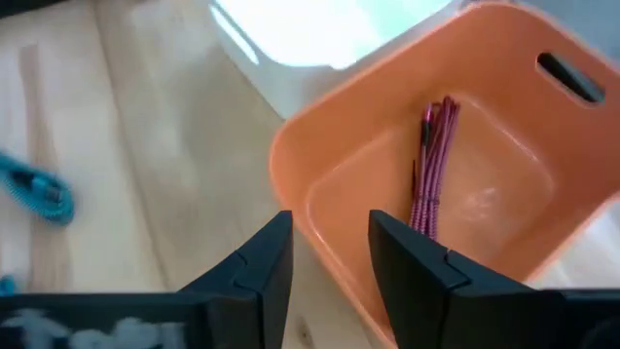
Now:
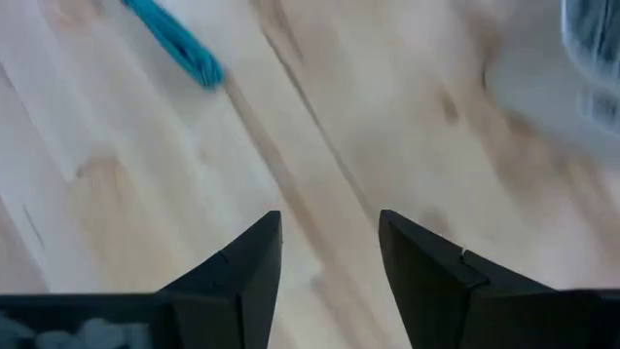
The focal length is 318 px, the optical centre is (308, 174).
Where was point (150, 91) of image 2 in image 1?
out of view
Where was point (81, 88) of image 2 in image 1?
out of view
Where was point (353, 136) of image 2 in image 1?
out of view
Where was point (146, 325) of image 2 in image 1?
on the gripper
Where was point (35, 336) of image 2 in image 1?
on the gripper
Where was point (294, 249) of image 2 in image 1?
out of view
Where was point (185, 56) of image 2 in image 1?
out of view
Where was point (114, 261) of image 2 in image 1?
out of view
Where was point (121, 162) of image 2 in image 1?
out of view
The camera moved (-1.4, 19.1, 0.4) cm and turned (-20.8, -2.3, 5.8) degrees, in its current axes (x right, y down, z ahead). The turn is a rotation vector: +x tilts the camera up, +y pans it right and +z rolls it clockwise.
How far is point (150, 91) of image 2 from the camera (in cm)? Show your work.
Match in image 1: out of view, so can't triangulate
Estimated depth ~ 22.1 cm
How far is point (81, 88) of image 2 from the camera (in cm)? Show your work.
Match in image 1: out of view, so can't triangulate
Estimated depth ~ 22.3 cm
